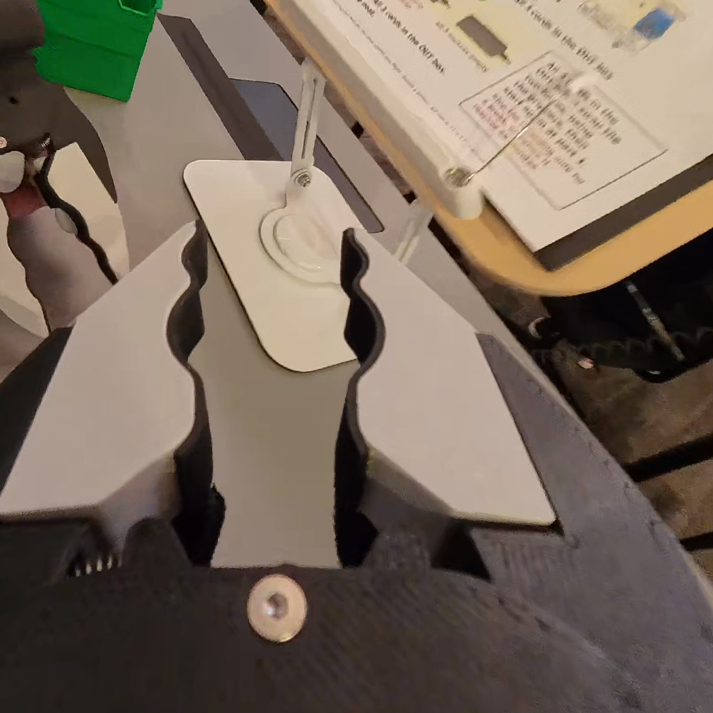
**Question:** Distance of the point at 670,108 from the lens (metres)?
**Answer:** 0.249 m

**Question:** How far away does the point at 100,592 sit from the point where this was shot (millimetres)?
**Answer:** 51 mm

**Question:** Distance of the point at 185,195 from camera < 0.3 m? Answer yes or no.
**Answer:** no

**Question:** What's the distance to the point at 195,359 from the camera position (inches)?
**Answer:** 12.3 in

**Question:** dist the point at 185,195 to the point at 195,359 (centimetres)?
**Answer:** 16.3 cm

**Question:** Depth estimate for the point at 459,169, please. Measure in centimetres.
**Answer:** 24.0 cm

